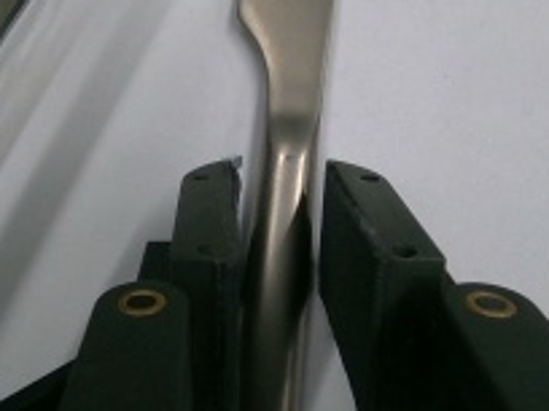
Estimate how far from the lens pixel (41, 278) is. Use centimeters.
11.0 cm
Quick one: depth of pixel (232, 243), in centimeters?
7.7 cm
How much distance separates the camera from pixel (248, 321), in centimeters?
9.1 cm
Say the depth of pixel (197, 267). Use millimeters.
73 mm
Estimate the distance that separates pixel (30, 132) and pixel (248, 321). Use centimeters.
6.5 cm
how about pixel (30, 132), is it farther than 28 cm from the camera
Nope
